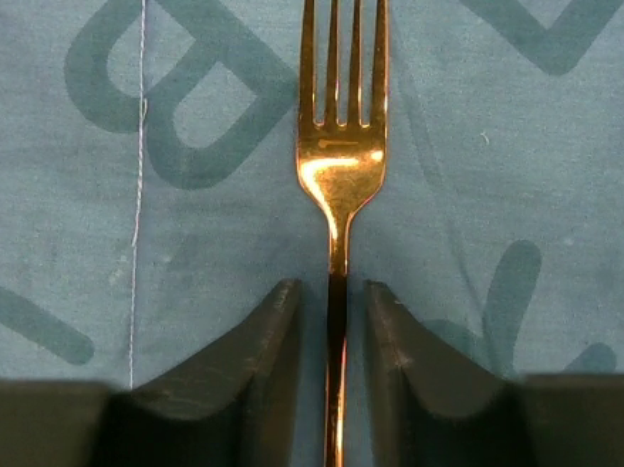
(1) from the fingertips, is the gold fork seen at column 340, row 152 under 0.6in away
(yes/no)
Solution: No
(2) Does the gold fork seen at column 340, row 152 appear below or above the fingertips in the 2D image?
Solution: Above
